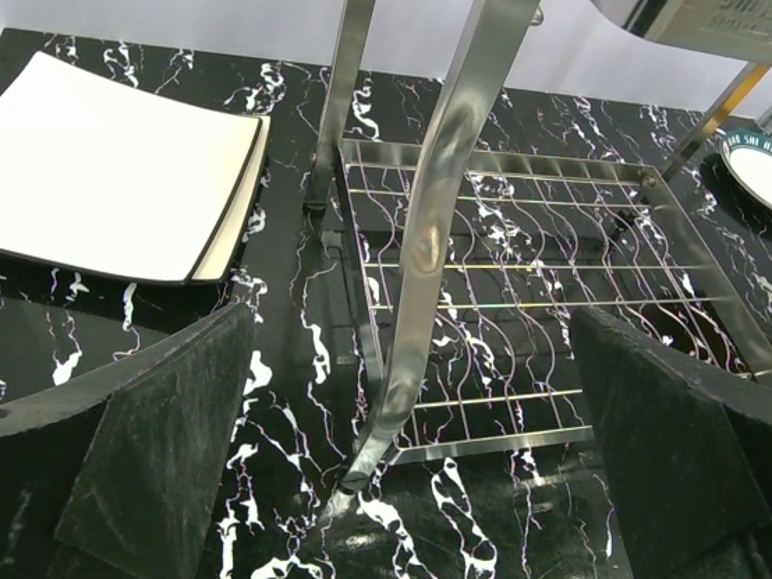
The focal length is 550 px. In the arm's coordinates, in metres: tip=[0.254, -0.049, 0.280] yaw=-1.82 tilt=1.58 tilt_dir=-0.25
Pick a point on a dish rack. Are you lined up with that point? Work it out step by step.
Dish rack: at (474, 247)
Spot straight below the gripper: (303, 547)
Gap right in the picture: about 0.134 m
Gap up in the picture: about 0.286 m
Picture right, in the arm's axes = (cos(yaw), sin(yaw)) = (cos(-1.82), sin(-1.82)) = (-0.247, -0.969)
Picture up, in the arm's axes = (-sin(yaw), cos(yaw)) = (0.969, -0.247)
Move = gap right * picture right + gap up * picture up = 0.134 * (-0.247, -0.969) + 0.286 * (0.969, -0.247) = (0.244, -0.200) m
Goal = tip + move = (0.254, -0.049) + (0.244, -0.200) = (0.498, -0.249) m
Length of the move = sqrt(0.244^2 + (-0.200)^2) = 0.315 m
Lined up (within 0.02 m)? 0.315 >= 0.02, so no
